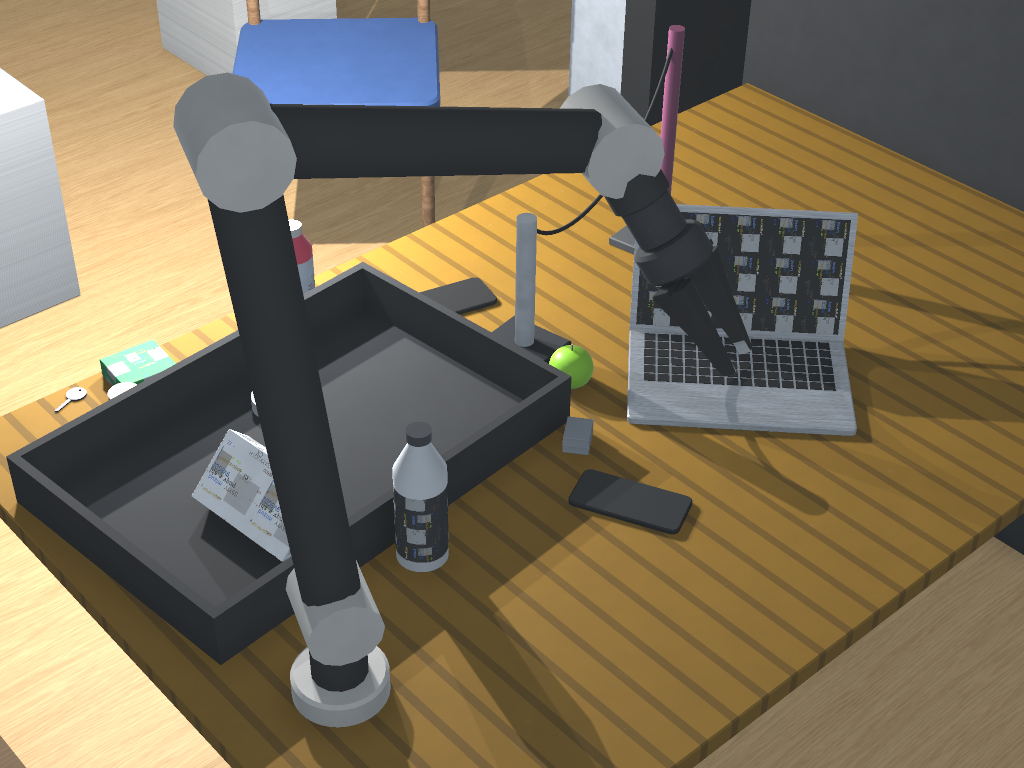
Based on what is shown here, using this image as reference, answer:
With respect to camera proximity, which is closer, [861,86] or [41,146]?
[861,86]

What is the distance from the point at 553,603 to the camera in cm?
185.8

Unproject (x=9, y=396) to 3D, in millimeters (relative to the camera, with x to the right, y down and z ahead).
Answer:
(-1020, 25, 3208)

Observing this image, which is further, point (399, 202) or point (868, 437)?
point (399, 202)

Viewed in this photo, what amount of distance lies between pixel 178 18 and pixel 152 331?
1.296m

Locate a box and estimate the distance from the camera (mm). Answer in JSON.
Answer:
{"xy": [135, 363], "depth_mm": 2170}

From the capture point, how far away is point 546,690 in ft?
5.748

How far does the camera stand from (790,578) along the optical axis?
6.219 feet

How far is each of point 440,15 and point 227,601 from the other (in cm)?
320.5

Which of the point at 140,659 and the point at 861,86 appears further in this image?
the point at 861,86

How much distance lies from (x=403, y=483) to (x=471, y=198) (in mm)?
2102

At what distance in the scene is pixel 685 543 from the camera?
1941 millimetres

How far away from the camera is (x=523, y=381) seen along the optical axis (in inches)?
84.23

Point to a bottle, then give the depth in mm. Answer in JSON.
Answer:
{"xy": [420, 502], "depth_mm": 1828}

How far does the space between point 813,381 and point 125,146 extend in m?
2.390

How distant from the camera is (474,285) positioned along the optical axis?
236.8 centimetres

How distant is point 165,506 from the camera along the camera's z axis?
197.9 centimetres

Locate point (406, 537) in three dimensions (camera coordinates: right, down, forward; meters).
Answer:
(-0.125, 0.181, 1.868)

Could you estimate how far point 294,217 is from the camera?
376.4 cm
